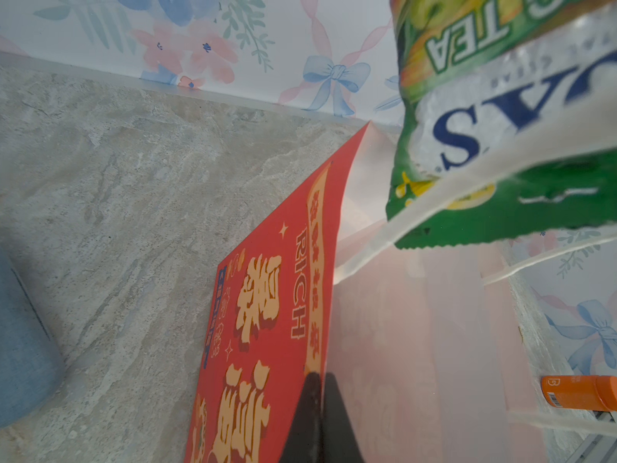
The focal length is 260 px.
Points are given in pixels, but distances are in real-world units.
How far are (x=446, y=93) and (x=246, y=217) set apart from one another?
35.3 cm

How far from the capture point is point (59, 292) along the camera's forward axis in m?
0.28

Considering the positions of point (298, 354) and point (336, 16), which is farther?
point (336, 16)

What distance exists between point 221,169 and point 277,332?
0.35 meters

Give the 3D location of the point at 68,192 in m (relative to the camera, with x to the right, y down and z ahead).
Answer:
(-0.282, -0.043, 0.325)

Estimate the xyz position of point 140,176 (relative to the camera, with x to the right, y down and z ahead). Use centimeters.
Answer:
(-22.4, -6.8, 36.5)

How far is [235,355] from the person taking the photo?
166 millimetres

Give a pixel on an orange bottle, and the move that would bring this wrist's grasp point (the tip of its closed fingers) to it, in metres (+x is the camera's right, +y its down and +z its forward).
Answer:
[584, 392], offset (0.490, 0.216, 0.333)

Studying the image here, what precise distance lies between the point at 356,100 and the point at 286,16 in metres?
0.23

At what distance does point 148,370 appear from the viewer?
0.922 feet

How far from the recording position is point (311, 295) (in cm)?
9.8

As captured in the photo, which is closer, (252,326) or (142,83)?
(252,326)

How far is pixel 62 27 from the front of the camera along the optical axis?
37.3 cm

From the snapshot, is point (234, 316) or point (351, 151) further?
point (234, 316)

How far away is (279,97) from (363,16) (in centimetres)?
19.9

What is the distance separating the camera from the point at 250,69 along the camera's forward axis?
0.48 metres

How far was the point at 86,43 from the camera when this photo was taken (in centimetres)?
39.2

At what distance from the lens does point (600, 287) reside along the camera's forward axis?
0.55 m
